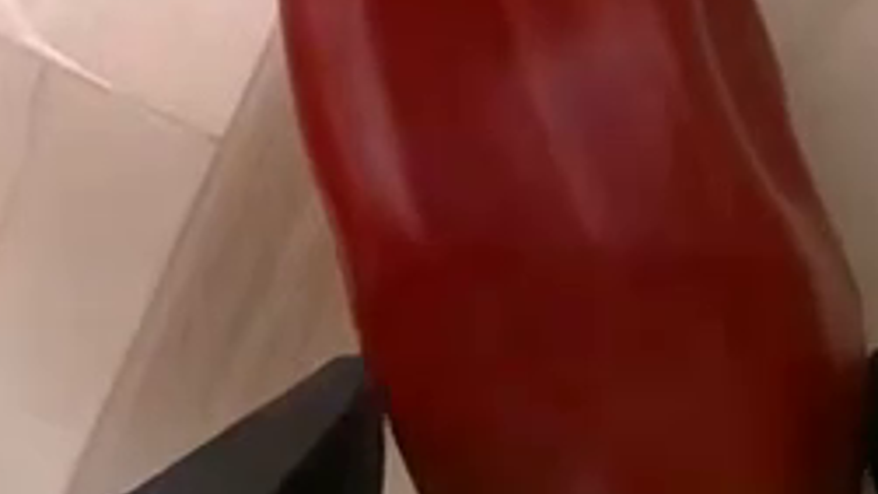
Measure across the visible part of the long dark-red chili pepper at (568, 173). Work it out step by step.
Actual size ~ 3.6 cm
Edge pixels: (337, 241), (784, 111)
Size in the image = sqrt((784 - 337)**2 + (241 - 111)**2) = 466 px
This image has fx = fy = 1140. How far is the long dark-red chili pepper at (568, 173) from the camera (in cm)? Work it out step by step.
Depth = focal length * actual size / size in the image = 1140 * 3.6 / 466 = 8.8 cm
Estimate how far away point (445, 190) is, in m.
0.08
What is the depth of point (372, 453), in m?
0.10
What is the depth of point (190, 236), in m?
0.12
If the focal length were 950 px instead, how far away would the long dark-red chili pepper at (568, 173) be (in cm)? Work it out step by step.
Depth = focal length * actual size / size in the image = 950 * 3.6 / 466 = 7.3 cm
